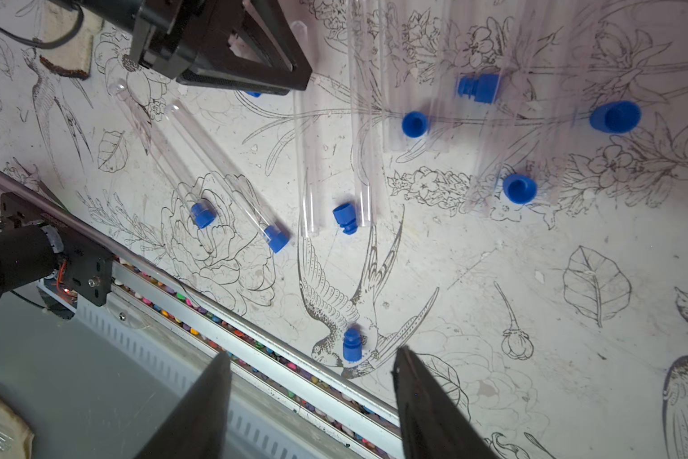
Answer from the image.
> Give the sideways, vertical and forward/back distances from the fingertips to the blue stopper at (615, 118).
[A] 15.3 cm to the right; 5.3 cm down; 9.4 cm forward
[B] 15.3 cm to the left; 5.3 cm down; 9.4 cm forward
[C] 15.3 cm to the right; 5.3 cm up; 9.4 cm forward
[D] 15.3 cm to the left; 5.3 cm up; 9.4 cm forward
C
> Right or left: which way to slide the gripper toward the test tube at (209, 151)?
[A] right
[B] left
B
> What forward advance puts the fingertips level with the test tube at (209, 151)?
[A] 13.4 cm
[B] 20.2 cm
B
